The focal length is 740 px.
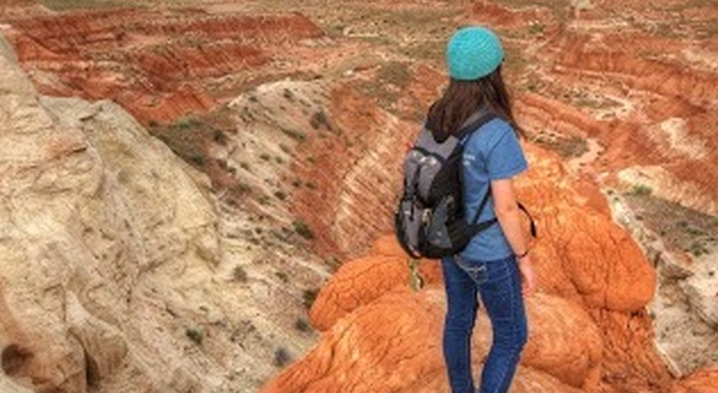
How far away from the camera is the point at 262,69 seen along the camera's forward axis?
54801 mm

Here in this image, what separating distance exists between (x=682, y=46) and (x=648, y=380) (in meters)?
47.3

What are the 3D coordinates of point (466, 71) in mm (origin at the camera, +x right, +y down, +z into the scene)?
(724, -836, 4859)

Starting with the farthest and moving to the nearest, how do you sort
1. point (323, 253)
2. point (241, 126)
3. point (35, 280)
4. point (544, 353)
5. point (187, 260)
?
point (241, 126) → point (323, 253) → point (187, 260) → point (35, 280) → point (544, 353)

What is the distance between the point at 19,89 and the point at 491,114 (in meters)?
10.7

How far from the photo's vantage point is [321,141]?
34388 mm

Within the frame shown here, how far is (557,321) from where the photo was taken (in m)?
8.69

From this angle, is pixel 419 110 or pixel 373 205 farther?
pixel 419 110

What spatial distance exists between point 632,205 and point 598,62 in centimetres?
2770

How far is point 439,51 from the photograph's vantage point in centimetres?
5992

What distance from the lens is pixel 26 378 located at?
11.8 metres

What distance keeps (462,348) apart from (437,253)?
109 cm

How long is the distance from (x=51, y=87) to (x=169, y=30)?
34481 millimetres

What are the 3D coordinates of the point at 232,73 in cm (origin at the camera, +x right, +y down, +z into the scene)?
(-849, -863, 5301)

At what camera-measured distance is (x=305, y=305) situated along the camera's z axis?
2031cm

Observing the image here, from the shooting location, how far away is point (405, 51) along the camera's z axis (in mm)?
61144

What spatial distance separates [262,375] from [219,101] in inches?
866

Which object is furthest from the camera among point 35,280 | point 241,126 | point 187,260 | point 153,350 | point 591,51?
point 591,51

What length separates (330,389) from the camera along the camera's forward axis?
8.22m

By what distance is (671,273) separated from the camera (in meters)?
22.0

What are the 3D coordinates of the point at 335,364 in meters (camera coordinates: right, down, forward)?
(-0.21, 1.79, 8.45)

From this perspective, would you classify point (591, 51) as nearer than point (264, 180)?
No
